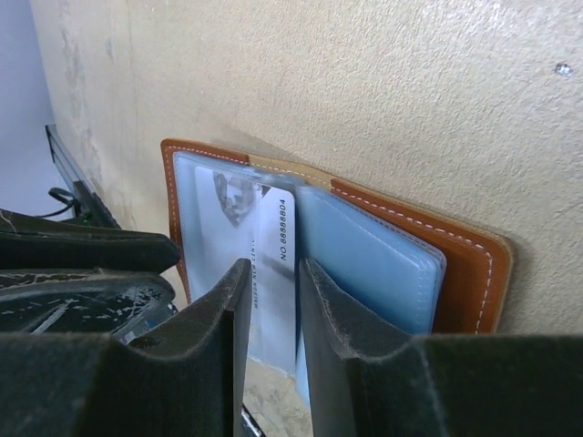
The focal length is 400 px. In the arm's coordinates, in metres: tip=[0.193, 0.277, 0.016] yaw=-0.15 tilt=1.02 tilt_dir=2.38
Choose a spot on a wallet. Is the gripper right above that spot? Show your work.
Wallet: at (419, 264)
Where the gripper would land: (277, 265)
Offset right in the picture ≈ 0.060 m
Offset up in the picture ≈ 0.026 m
Picture right, in the arm's axes = (cos(yaw), sin(yaw)) = (cos(-0.15), sin(-0.15)) = (0.989, -0.149)
Picture up, in the arm's axes = (-sin(yaw), cos(yaw)) = (0.149, 0.989)
Move = offset right × picture right + offset up × picture up = 0.060 × (0.989, -0.149) + 0.026 × (0.149, 0.989) = (0.063, 0.017) m
New position = tip + move = (0.193, 0.277) + (0.063, 0.017) = (0.256, 0.294) m
Distance to move = √(0.063² + 0.017²) = 0.065 m
Lined up (within 0.02 m)? 0.065 ≥ 0.02, so no
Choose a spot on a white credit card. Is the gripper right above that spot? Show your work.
White credit card: at (245, 208)
Where the gripper would land: (277, 265)
Offset right in the picture ≈ -0.017 m
Offset up in the picture ≈ 0.018 m
Picture right, in the arm's axes = (cos(yaw), sin(yaw)) = (cos(-0.15), sin(-0.15)) = (0.989, -0.149)
Picture up, in the arm's axes = (-sin(yaw), cos(yaw)) = (0.149, 0.989)
Move = offset right × picture right + offset up × picture up = -0.017 × (0.989, -0.149) + 0.018 × (0.149, 0.989) = (-0.014, 0.020) m
New position = tip + move = (0.193, 0.277) + (-0.014, 0.020) = (0.179, 0.297) m
Distance to move = √((-0.014)² + 0.020²) = 0.024 m
Lined up (within 0.02 m)? 0.024 ≥ 0.02, so no
